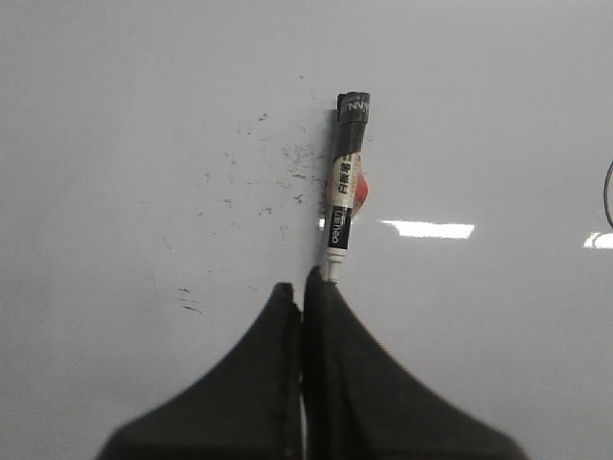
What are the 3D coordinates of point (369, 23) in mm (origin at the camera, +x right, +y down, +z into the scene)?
(46, -138, 352)

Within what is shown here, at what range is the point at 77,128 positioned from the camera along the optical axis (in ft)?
1.109

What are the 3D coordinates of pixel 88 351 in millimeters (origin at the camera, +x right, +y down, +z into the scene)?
(-149, 97, 322)

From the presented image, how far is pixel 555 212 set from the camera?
34.7cm

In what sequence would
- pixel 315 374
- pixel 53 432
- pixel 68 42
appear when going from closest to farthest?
1. pixel 315 374
2. pixel 53 432
3. pixel 68 42

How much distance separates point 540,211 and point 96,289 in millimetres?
322

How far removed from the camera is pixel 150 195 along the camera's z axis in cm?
33.5

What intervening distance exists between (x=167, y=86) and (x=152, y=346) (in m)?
0.184

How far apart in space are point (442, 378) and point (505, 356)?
1.87 inches

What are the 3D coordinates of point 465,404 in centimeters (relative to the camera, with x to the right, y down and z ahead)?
(11.1, 13.7, 33.1)

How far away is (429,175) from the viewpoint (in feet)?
1.135

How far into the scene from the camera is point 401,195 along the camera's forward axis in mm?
344

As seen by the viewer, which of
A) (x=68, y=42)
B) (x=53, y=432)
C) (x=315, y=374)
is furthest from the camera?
(x=68, y=42)

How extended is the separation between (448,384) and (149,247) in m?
0.231

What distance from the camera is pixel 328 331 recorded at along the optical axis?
0.312 ft

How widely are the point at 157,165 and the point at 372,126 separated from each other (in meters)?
0.158

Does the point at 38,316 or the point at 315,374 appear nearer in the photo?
the point at 315,374

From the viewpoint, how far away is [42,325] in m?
0.322

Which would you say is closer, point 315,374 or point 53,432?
point 315,374

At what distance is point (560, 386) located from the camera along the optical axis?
334 mm

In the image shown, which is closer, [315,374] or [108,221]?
[315,374]

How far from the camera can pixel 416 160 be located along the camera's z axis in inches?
13.65

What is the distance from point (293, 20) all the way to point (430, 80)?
111 mm
